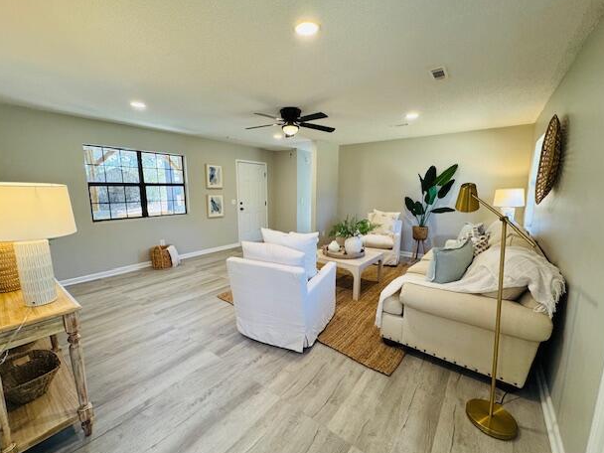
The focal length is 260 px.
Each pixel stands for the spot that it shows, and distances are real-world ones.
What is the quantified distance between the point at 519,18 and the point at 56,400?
346 cm

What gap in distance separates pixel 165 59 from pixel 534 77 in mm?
3124

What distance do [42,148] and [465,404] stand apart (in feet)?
17.4

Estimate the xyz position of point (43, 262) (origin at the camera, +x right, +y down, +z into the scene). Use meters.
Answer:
(-1.34, 0.19, 1.33)

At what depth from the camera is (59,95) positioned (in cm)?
281

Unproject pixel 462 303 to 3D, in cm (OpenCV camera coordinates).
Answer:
(112, 54, 185)

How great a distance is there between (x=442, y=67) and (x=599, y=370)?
7.02 ft

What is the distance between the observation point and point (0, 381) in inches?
45.9

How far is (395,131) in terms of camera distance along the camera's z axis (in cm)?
457

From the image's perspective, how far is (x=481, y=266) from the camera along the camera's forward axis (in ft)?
6.38

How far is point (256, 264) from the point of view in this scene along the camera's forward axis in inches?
84.8

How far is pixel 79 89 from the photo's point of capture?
103 inches

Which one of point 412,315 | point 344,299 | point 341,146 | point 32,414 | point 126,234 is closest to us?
point 32,414

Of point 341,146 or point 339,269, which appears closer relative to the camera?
point 339,269

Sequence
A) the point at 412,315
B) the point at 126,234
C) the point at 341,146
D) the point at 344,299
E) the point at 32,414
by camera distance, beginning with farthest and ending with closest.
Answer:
the point at 341,146 > the point at 126,234 > the point at 344,299 > the point at 412,315 > the point at 32,414

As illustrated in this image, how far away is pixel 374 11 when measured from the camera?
1.47 meters

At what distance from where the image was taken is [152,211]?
4.68 meters

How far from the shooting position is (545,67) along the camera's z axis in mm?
2168

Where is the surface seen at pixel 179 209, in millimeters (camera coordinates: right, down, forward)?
(-2397, -334, 5063)

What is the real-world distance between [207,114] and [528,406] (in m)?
4.25

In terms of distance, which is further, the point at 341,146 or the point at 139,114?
the point at 341,146

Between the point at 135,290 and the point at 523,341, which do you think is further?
the point at 135,290

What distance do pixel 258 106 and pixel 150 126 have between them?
2.25 metres
